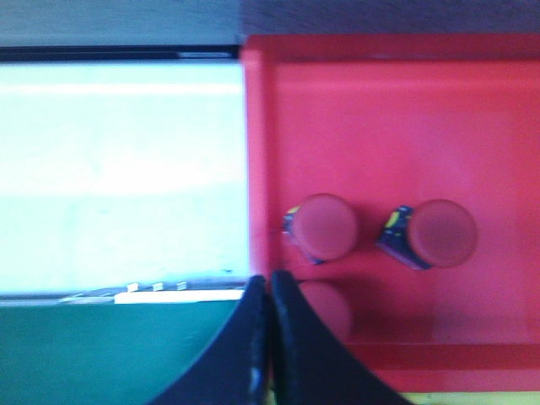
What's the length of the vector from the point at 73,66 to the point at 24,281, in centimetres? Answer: Somewhere around 16.8 cm.
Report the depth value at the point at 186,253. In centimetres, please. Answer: Looks like 30.8 cm.
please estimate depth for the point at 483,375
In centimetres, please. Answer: It's about 26.5 cm away.
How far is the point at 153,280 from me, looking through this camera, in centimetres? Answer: The point at 153,280 sits about 30.5 cm away.
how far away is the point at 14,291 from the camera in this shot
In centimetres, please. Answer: The depth is 30.4 cm.
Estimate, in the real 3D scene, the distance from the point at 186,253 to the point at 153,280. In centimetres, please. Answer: Somewhere around 3.0 cm.
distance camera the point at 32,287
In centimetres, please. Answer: Somewhere near 30.4 cm.
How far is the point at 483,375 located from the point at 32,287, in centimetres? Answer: Somewhere around 31.3 cm.
